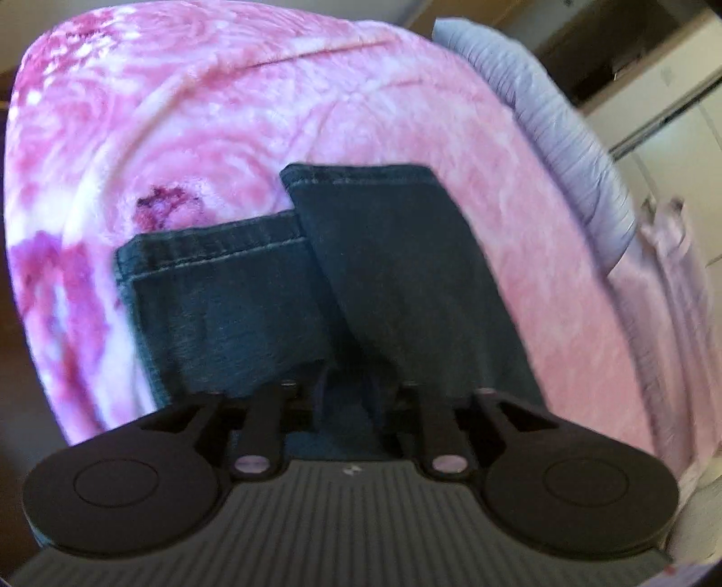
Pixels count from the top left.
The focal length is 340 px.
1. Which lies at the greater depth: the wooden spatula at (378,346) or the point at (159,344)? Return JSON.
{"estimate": null}
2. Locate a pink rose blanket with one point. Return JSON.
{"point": [225, 113]}
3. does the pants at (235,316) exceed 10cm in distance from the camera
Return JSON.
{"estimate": true}
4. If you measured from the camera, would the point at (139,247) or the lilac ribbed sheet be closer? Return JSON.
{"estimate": "point at (139,247)"}
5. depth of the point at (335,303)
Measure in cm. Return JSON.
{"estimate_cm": 17.5}
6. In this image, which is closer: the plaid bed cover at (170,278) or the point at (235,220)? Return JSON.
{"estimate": null}
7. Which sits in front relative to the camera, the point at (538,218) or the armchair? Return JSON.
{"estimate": null}
